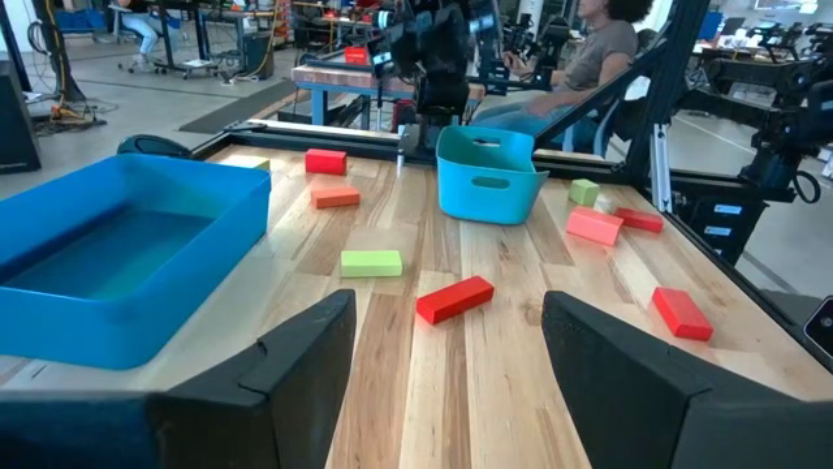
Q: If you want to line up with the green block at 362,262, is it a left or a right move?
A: left
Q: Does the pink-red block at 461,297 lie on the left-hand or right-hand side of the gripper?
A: Right, no doubt.
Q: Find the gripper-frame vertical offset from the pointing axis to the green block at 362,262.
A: It's 11.3 cm down in the gripper's frame.
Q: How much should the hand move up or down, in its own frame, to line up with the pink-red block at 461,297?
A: Move the gripper 12.7 cm down.
